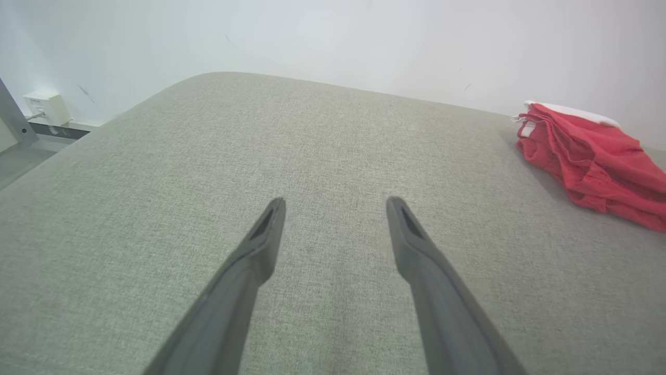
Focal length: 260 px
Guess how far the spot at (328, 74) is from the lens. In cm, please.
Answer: about 62.2 cm
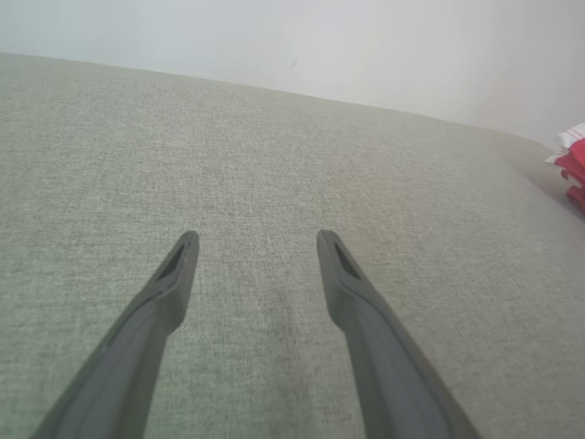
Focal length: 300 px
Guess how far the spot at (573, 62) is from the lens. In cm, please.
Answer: about 68.6 cm
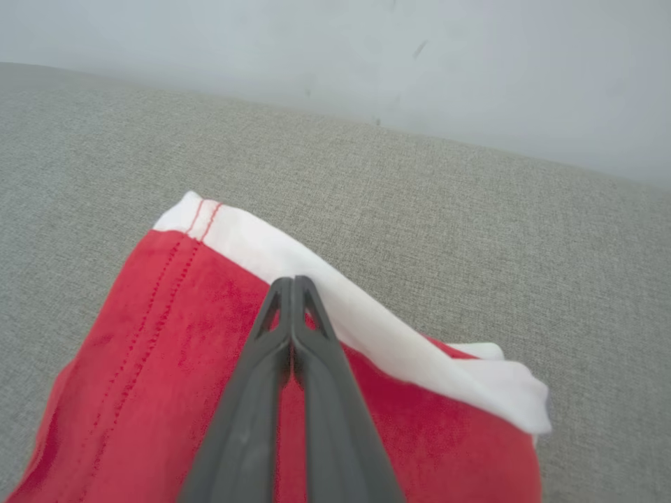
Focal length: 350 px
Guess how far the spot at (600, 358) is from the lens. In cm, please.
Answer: about 15.6 cm
